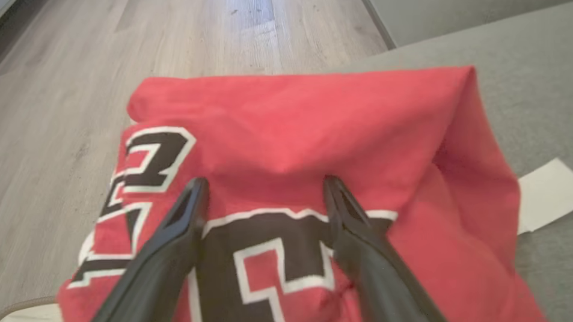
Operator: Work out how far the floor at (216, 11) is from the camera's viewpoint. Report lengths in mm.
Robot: 1144
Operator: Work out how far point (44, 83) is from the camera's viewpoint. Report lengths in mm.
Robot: 1170
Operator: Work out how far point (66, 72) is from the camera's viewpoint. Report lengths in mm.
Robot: 1174
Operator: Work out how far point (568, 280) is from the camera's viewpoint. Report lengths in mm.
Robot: 138
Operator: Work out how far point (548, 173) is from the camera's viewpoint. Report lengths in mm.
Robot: 167
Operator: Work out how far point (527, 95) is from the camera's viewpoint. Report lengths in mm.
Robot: 201
